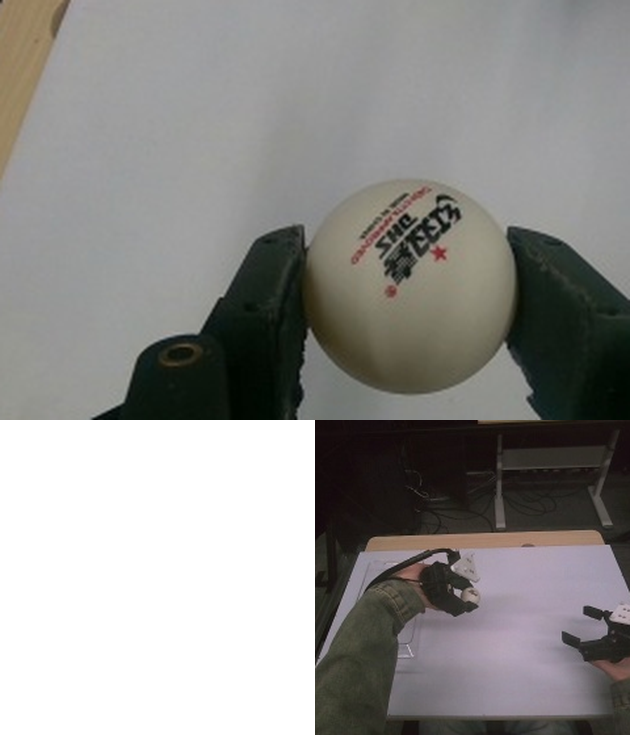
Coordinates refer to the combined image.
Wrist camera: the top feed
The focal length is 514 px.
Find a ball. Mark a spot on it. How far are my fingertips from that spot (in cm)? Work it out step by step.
Where the fingertips would meet: at (405, 270), depth ~ 11.4 cm
Ball: at (409, 284), depth ~ 7.5 cm
Ahead = object depth - fingertip depth = 7.5 - 11.4 = -3.9 cm
Right of the fingertips ~ -0.3 cm
Down from the fingertips ~ 0.0 cm
Straight-line distance = sqrt(ahead**2 + right**2 + down**2) = sqrt((-3.9)**2 + (-0.3)**2 + 0.0**2) = 3.9 cm
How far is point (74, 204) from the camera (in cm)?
34.0
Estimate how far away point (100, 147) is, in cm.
34.6
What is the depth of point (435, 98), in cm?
30.0
